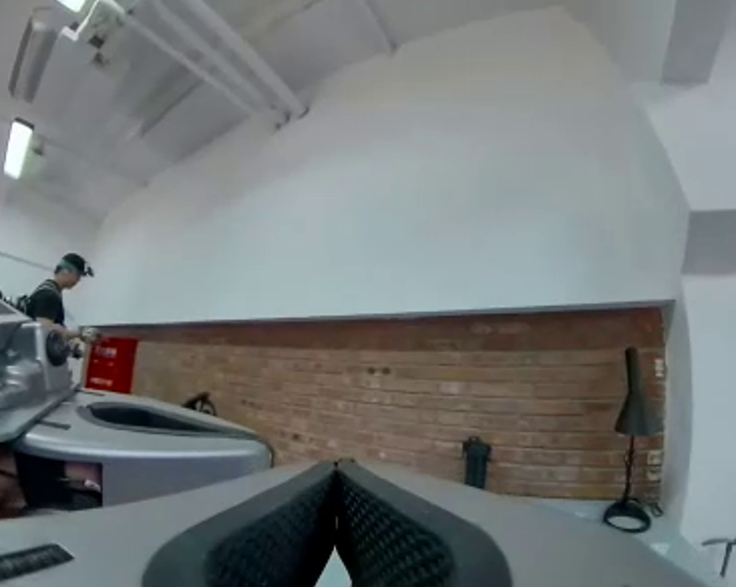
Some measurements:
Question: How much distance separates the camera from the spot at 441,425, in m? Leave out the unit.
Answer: 1.106

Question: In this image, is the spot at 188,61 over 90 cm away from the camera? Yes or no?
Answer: yes

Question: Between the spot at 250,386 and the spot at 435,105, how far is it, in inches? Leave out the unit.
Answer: 69.1

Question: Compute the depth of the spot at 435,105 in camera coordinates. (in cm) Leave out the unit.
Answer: 133.7

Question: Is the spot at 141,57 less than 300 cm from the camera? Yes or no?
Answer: yes

